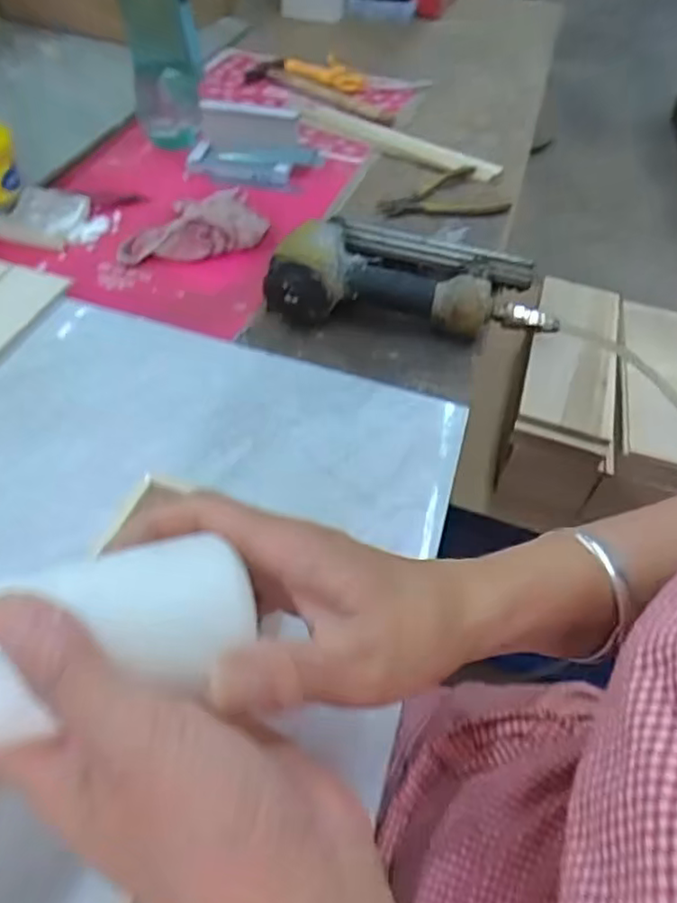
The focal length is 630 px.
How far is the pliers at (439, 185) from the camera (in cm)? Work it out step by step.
Edges: (377, 204), (512, 204)
Actual span parallel to the image plane ≈ 15.9 cm
Apparent span = 512 - 377 = 135 px
Distance = focal length · actual span / apparent span = 630 · 15.9 / 135 = 74.2 cm
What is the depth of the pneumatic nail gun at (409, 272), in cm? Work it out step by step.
Edges: (264, 303), (558, 322)
Actual span parallel to the image plane ≈ 27.6 cm
Apparent span = √((558 - 264)² + (322 - 303)²) = 295 px
Distance = focal length · actual span / apparent span = 630 · 27.6 / 295 = 58.9 cm
